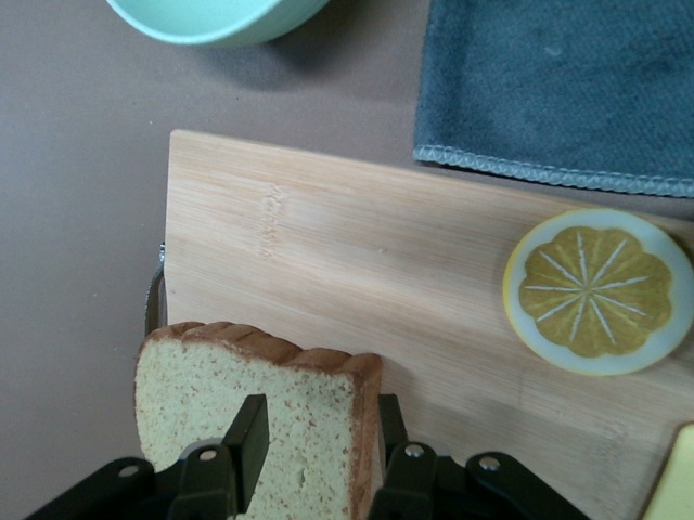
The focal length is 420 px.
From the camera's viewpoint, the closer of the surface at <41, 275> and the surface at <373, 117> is the surface at <373, 117>.
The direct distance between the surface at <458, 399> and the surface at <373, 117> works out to 12.5 centimetres.
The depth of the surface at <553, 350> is 15.1 centimetres.
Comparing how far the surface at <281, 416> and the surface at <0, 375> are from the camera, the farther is the surface at <0, 375>.
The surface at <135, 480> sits 10.3 centimetres from the camera.
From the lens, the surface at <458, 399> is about 17.4 centimetres away.
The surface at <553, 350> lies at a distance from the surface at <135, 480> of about 13.8 centimetres.
